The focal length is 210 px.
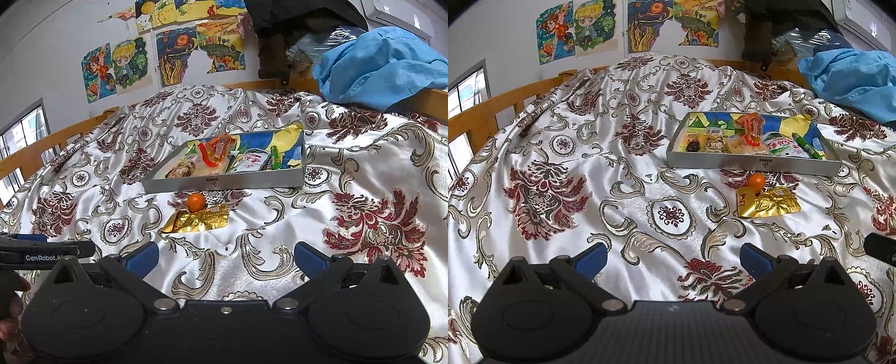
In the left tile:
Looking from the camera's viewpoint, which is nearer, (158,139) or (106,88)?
(158,139)

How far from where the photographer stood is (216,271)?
0.213 metres

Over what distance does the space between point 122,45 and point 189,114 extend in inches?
33.54

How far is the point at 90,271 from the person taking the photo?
0.236ft

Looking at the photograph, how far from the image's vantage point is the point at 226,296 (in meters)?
0.192

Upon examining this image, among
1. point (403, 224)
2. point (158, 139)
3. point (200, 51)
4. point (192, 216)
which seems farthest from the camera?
point (200, 51)

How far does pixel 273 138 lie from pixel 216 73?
82.2 centimetres

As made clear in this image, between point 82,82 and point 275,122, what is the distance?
1324mm

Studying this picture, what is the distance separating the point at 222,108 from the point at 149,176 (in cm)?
42.7

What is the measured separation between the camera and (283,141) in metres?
0.531

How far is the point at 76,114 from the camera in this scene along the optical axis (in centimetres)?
114.6

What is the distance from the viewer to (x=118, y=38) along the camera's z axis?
0.932 m

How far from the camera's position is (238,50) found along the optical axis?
1.040 meters

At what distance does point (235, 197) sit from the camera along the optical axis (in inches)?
14.35

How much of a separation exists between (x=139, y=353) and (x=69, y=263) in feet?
0.190

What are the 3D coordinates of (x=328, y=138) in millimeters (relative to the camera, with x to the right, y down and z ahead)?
(228, -123, 416)

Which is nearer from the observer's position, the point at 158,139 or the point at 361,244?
the point at 361,244

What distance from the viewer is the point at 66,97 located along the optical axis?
107.3 cm

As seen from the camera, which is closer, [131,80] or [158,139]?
[158,139]

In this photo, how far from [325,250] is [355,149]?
197 mm

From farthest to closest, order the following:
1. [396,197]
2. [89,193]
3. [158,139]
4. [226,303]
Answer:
[158,139]
[89,193]
[396,197]
[226,303]

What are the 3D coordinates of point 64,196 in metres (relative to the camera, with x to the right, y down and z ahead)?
(-0.399, 0.008, 0.400)

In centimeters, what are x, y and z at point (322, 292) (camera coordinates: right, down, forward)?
(3.3, 3.4, 6.0)
